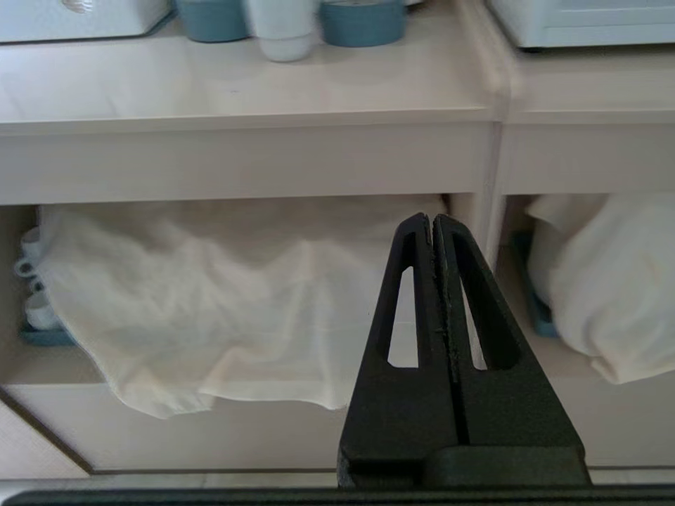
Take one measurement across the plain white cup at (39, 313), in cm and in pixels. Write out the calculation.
Physical size ≈ 7.0 cm
Endpoints: (30, 296), (48, 330)
Size in the image = √((48 - 30)² + (330 - 296)²) = 38 px
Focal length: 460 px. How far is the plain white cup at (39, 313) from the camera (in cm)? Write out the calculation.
Depth = focal length · physical size / size in the image = 460 · 7.0 / 38 = 84.7 cm
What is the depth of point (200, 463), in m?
1.014
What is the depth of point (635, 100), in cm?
45.2
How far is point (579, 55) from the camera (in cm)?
53.6
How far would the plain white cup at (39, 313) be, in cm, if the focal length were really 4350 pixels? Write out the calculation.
Depth = focal length · physical size / size in the image = 4350 · 7.0 / 38 = 801.3 cm
